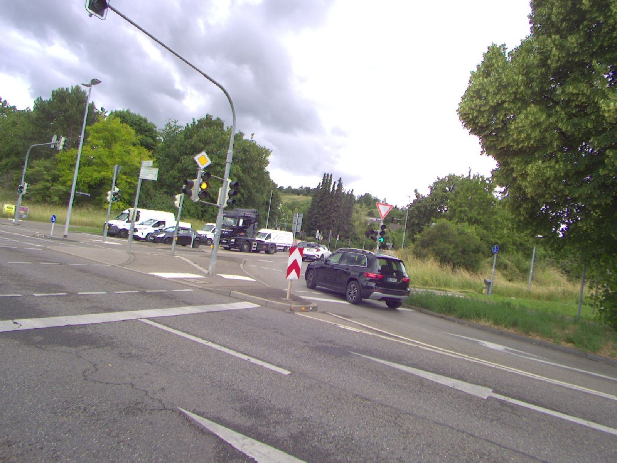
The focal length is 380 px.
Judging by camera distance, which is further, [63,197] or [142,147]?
[142,147]

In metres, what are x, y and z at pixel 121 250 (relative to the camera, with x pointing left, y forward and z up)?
(8.51, 17.54, -0.86)

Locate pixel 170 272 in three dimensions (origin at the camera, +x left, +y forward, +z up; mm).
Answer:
(4390, 12209, -1255)

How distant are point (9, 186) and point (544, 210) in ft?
212

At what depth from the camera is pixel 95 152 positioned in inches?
1831

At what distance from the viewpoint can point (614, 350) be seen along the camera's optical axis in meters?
8.97

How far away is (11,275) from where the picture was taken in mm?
8250

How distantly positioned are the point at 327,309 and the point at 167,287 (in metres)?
3.94

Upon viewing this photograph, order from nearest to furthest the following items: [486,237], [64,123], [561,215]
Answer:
[561,215] → [486,237] → [64,123]

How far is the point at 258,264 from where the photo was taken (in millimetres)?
21693

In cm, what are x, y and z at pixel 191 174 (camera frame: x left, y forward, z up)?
(1710, 5627, 793)

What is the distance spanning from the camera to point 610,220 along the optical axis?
11.6 metres

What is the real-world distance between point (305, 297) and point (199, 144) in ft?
165

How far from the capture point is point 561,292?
970 inches

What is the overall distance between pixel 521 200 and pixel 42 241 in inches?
775

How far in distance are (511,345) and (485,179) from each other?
29.3 m

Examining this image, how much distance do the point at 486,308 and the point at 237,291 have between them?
7.53 metres

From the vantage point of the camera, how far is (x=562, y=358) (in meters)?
8.06

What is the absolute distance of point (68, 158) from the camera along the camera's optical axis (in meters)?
46.9

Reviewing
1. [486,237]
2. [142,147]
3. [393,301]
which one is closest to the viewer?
[393,301]

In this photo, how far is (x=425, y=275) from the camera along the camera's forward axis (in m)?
22.7

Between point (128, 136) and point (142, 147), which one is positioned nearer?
point (128, 136)
